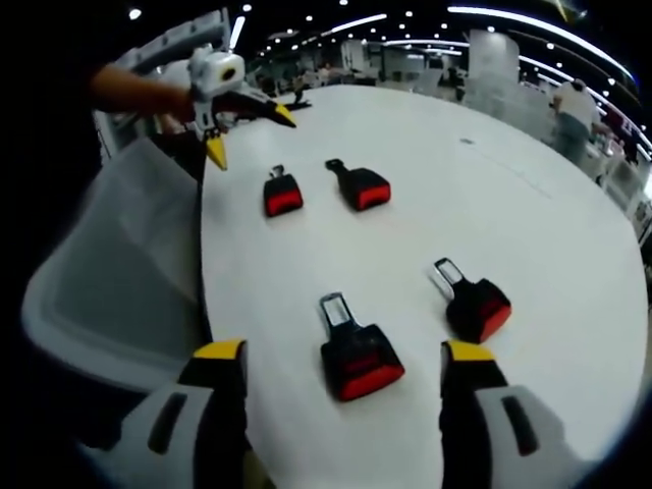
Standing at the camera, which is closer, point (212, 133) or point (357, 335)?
point (357, 335)

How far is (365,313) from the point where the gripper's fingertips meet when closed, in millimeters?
57

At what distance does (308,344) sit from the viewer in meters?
0.163

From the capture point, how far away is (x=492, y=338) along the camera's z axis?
13.8 cm

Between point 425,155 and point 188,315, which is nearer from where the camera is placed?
point 188,315

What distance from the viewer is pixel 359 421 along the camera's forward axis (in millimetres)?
117

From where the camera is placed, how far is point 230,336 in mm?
172

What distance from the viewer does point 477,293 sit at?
0.140 metres

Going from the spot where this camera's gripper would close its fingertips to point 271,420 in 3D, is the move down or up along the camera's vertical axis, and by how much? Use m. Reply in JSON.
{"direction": "down", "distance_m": 0.070}

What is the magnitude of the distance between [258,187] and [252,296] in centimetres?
21.2

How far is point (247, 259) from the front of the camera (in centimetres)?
23.4

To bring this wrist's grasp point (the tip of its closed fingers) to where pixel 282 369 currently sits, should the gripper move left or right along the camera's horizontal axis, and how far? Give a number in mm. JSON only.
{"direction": "left", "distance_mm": 45}

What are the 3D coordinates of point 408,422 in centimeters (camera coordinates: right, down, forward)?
(5.4, 12.6, 11.0)

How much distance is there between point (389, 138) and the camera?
1.425 ft

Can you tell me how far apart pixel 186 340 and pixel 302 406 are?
0.421ft

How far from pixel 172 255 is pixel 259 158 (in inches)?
12.01

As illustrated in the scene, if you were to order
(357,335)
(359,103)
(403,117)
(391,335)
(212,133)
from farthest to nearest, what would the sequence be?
(359,103) → (403,117) → (212,133) → (391,335) → (357,335)

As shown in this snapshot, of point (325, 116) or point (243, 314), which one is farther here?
point (325, 116)

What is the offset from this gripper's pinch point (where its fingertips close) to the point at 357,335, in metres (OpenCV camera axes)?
(0.012, -0.003, 0.010)

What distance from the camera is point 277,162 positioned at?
0.401 meters

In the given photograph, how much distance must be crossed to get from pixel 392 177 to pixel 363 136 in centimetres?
20.9

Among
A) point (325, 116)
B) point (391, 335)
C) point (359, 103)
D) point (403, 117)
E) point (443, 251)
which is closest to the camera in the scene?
point (391, 335)

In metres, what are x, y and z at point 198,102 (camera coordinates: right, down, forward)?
(-0.198, -0.215, 0.211)

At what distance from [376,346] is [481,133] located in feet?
2.265

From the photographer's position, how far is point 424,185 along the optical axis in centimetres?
29.1

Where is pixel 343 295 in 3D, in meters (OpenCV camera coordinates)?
(0.009, 0.042, 0.190)

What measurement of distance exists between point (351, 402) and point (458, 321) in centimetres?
10.4
